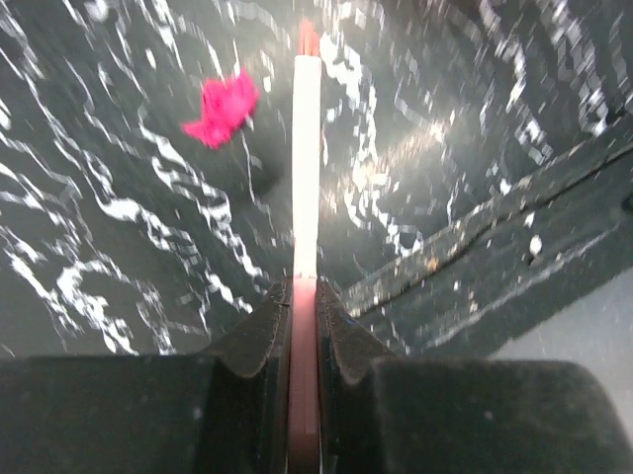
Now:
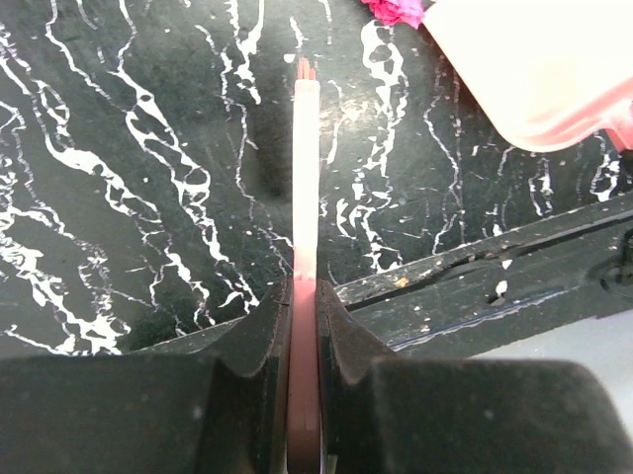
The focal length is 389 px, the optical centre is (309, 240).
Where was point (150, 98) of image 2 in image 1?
[168, 142]
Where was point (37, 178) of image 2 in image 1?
[94, 233]
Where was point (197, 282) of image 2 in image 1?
[239, 300]
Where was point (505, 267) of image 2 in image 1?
[530, 223]
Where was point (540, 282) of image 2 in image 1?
[574, 231]
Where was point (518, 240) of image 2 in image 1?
[535, 194]
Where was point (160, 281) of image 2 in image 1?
[208, 308]
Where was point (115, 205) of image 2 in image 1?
[157, 243]
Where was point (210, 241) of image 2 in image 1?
[241, 257]
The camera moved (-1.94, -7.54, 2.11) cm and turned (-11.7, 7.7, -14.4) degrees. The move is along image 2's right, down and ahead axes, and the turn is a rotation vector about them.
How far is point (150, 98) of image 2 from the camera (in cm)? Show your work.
In image 1: (168, 142)
Lens distortion: small
With the camera's turn undone = (168, 142) rotated by (11.7, -7.7, 14.4) degrees = (135, -2)
Shift in y = -2 - 98 = -100 px
Pixels from centre = -2 - 240 = -242 px
Depth = (focal length * move down - pixels from centre * move ahead) / shift = (389 * (-7.54) - (-242) * 2.11) / (-100) = (-2933.06 - (-510.62)) / (-100) = -2422.44 / (-100) = 24.2 cm
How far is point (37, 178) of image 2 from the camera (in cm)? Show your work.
In image 1: (94, 233)
Lens distortion: small
With the camera's turn undone = (94, 233) rotated by (11.7, -7.7, 14.4) degrees = (30, 80)
Shift in y = 80 - 178 = -98 px
Pixels from centre = 80 - 240 = -160 px
Depth = (focal length * move down - pixels from centre * move ahead) / shift = (389 * (-7.54) - (-160) * 2.11) / (-98) = (-2933.06 - (-337.6)) / (-98) = -2595.46 / (-98) = 26.5 cm
